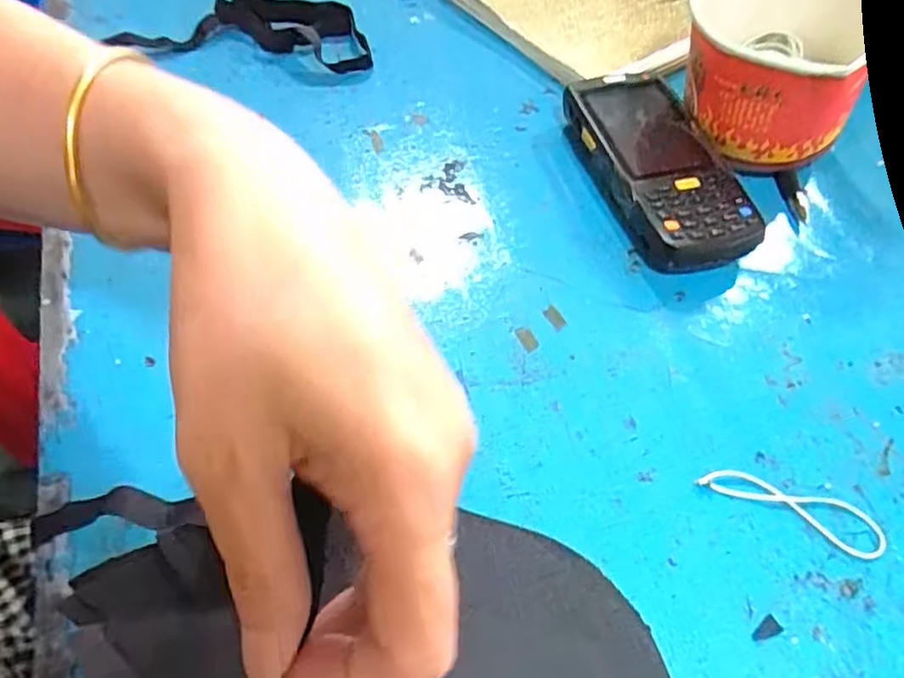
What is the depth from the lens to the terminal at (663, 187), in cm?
38.7
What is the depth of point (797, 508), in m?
0.281
